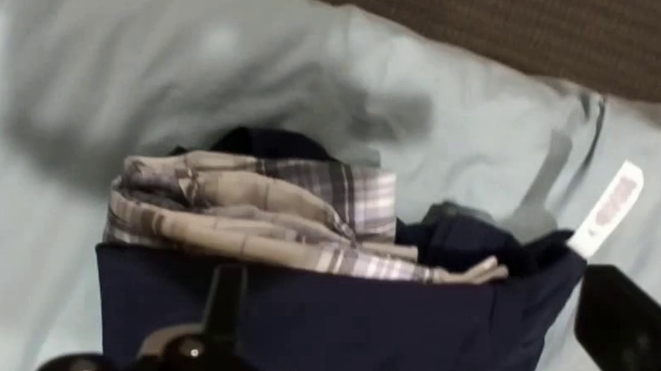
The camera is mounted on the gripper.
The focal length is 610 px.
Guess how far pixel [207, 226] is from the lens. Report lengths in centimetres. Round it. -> Maybe 36 cm.
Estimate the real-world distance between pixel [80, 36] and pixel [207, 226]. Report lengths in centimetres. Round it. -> Best guess: 17 cm.
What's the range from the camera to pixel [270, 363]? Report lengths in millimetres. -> Approximately 360 mm.
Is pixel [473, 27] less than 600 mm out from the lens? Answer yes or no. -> no
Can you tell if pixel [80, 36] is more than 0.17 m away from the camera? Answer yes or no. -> yes
